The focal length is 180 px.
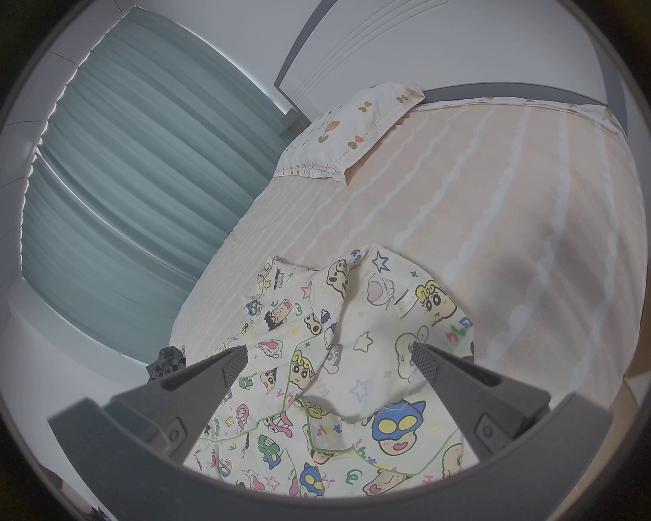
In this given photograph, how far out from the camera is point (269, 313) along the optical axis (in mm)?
294

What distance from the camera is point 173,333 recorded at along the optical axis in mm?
1028

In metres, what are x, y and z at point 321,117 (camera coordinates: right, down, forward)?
(-0.016, -0.685, 0.694)

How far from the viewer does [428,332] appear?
0.136 meters

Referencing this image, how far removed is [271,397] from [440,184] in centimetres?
37.8

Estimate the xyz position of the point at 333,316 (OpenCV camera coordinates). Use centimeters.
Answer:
(1.0, 6.6, 20.1)

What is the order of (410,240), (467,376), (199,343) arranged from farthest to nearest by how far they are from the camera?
(199,343) > (410,240) > (467,376)

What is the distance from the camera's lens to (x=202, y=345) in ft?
1.615

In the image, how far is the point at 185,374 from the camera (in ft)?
0.150

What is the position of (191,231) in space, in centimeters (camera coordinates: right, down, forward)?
(-113.5, -25.0, 125.6)

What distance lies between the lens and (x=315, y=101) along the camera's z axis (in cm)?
73.4

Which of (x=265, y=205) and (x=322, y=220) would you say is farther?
(x=265, y=205)

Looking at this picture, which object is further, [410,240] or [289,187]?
[289,187]

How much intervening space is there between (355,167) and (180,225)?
150.9cm

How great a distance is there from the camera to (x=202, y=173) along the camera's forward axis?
1.116 meters

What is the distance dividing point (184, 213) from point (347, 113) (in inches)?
56.80

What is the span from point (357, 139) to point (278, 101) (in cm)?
119.3

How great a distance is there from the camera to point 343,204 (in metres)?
0.346

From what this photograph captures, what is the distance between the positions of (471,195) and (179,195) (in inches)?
66.57

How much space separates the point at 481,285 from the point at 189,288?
198.1 centimetres

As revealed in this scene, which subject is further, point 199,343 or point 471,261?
point 199,343

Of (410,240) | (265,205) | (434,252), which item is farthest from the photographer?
(265,205)

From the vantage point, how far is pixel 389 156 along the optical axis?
333 millimetres
